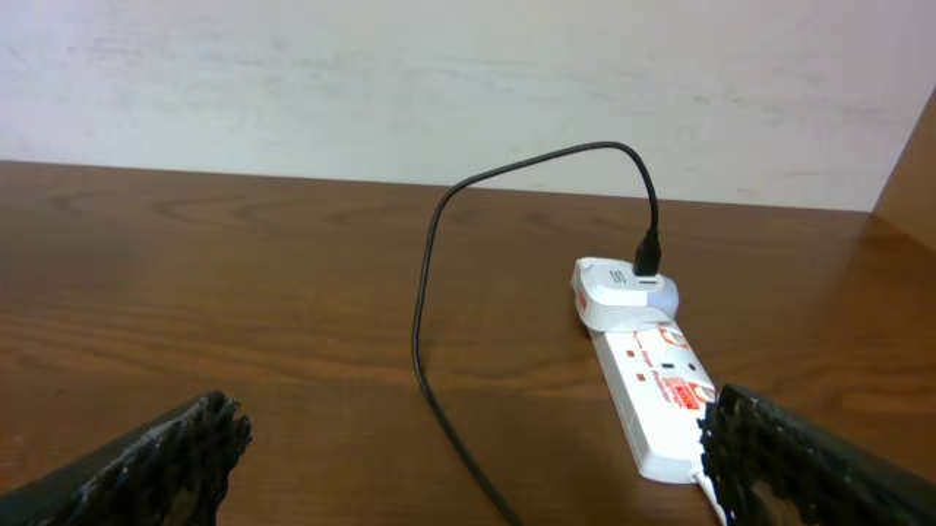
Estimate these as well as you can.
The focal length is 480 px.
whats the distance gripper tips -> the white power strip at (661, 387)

24.3 centimetres

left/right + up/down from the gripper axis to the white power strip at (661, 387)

right by 12.4 centimetres and down by 12.6 centimetres

